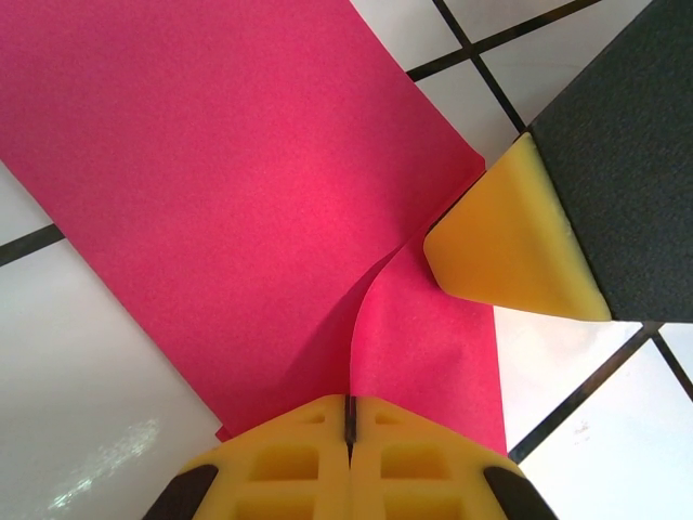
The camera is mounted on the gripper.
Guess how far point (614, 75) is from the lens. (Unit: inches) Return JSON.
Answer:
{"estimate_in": 2.5}
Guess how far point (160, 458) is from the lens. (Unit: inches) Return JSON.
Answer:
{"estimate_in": 3.4}
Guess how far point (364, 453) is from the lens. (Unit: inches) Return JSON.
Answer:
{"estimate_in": 2.7}
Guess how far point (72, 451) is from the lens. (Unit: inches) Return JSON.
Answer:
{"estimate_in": 3.2}
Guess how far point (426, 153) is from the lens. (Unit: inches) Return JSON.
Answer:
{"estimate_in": 4.7}
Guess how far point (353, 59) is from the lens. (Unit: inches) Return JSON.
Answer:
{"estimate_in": 4.7}
